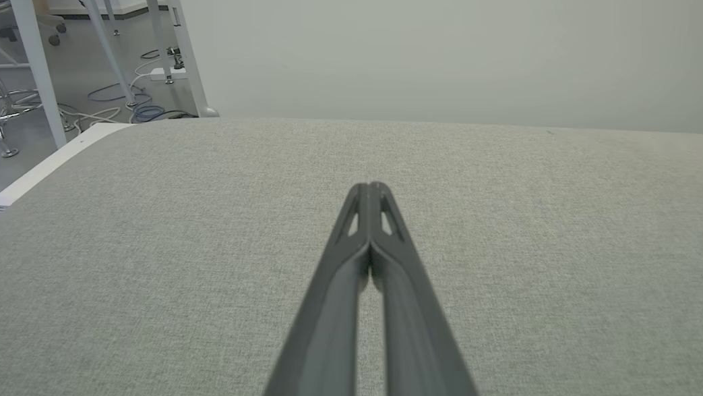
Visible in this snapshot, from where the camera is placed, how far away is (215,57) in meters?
0.661

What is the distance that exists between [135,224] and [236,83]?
0.489 meters

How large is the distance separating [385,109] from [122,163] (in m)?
0.487

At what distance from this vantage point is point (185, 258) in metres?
0.265

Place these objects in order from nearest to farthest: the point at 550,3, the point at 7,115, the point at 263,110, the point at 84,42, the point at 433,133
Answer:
the point at 433,133
the point at 550,3
the point at 263,110
the point at 7,115
the point at 84,42

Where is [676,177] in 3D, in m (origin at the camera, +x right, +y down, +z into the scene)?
(0.365, -0.022, 0.349)

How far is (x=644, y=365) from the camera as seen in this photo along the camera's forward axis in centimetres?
20.2

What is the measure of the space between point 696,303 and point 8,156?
1.635 m

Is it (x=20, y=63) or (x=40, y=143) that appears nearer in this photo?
(x=40, y=143)

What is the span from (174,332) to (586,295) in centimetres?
28.7

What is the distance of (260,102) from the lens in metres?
0.719

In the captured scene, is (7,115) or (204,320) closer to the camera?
(204,320)

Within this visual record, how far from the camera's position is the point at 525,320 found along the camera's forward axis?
0.225 meters

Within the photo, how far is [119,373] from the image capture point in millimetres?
204

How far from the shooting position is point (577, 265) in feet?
0.838

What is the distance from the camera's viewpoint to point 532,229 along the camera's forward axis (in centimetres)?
28.4

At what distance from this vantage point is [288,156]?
0.371 metres

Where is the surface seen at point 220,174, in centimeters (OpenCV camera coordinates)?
(-13.9, -2.6, 34.9)

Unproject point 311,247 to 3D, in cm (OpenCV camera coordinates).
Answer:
(-3.3, 3.9, 27.2)

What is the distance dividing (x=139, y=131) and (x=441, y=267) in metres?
0.434

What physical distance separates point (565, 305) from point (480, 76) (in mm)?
508

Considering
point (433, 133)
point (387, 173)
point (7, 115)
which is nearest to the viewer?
point (387, 173)

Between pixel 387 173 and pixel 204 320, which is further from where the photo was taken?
pixel 387 173
